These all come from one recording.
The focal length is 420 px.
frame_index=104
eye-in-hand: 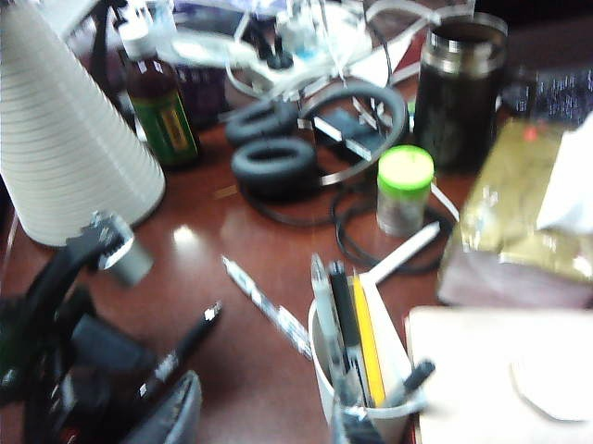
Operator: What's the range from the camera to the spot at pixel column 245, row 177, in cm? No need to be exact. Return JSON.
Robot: {"result_cm": 47}
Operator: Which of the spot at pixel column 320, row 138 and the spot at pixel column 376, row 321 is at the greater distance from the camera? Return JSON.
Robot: {"result": "spot at pixel column 320, row 138"}
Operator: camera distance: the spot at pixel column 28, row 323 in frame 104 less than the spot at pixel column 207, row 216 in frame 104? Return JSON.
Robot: {"result": true}
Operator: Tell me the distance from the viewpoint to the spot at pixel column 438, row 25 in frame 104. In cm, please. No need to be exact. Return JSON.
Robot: {"result_cm": 43}
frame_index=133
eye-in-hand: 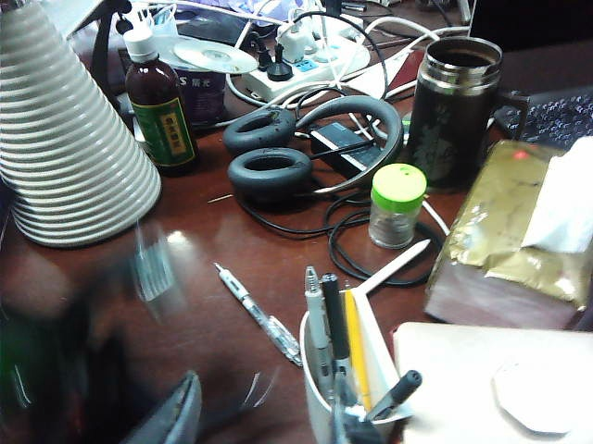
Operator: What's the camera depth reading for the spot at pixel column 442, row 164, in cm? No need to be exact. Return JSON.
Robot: {"result_cm": 48}
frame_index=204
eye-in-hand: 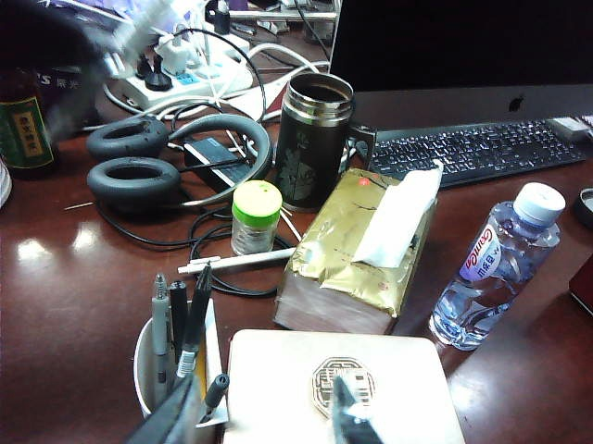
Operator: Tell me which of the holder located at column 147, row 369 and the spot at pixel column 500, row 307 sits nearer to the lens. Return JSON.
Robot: {"result": "holder located at column 147, row 369"}
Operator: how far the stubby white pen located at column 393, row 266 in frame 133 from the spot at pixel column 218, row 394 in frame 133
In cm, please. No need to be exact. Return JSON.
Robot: {"result_cm": 20}
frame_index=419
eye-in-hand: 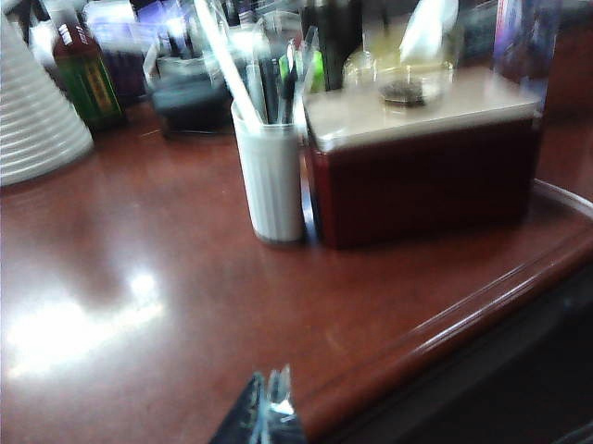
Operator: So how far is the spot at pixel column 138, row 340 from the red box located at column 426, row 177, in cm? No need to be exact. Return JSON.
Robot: {"result_cm": 22}
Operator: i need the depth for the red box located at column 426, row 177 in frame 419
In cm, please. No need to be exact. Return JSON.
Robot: {"result_cm": 29}
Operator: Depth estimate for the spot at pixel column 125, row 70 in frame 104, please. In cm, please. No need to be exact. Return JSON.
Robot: {"result_cm": 48}
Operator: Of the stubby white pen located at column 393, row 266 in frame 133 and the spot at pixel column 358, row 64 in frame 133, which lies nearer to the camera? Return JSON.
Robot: {"result": "stubby white pen located at column 393, row 266 in frame 133"}
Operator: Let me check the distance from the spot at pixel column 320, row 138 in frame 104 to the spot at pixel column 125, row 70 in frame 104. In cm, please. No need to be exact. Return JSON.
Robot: {"result_cm": 24}
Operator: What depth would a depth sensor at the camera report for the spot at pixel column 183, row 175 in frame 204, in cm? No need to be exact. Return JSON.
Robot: {"result_cm": 57}
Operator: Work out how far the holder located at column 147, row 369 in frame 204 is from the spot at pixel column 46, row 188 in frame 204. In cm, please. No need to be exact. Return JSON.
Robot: {"result_cm": 34}
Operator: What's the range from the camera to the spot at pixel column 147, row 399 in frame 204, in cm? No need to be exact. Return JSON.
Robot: {"result_cm": 27}
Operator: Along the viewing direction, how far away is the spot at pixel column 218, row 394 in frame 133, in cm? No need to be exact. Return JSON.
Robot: {"result_cm": 35}
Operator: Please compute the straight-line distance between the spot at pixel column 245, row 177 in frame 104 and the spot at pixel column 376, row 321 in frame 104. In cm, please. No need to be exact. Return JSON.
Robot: {"result_cm": 25}
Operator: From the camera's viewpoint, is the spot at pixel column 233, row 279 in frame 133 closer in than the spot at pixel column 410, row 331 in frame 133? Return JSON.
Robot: {"result": false}
